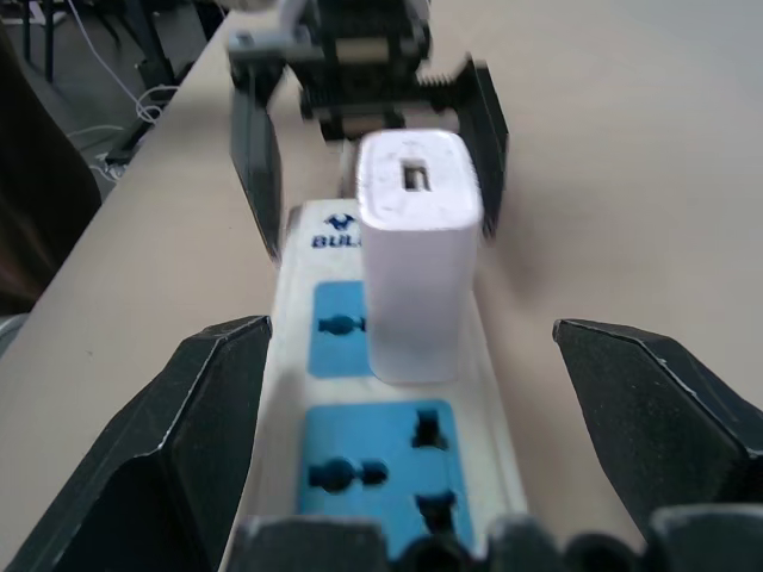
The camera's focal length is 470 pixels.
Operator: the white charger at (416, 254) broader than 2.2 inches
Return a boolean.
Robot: False
